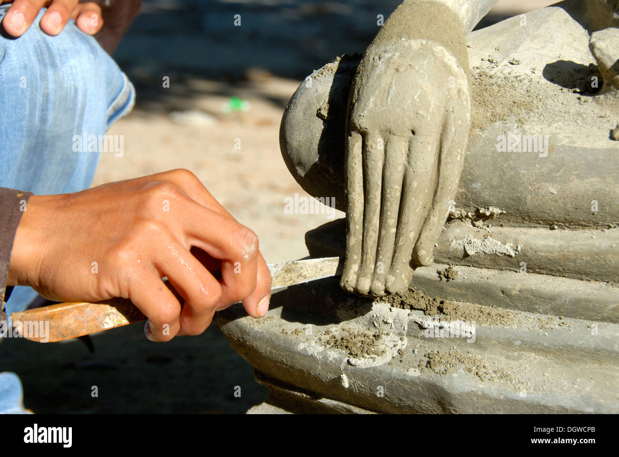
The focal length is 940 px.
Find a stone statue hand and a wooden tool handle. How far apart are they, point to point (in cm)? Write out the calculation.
Stone statue hand: pixel (402, 159), depth ≈ 52.7 cm
Wooden tool handle: pixel (74, 319), depth ≈ 51.2 cm
Gap in the image plane ≈ 20.1 cm
Depth gap = 52.7 - 51.2 = 1.5 cm
Total distance = sqrt(gap in the image plane^2 + depth gap^2) = sqrt(20.1^2 + 1.5^2) = 20.2 cm
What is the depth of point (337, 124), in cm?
58.6
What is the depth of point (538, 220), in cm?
55.9
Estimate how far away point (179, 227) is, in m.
0.493
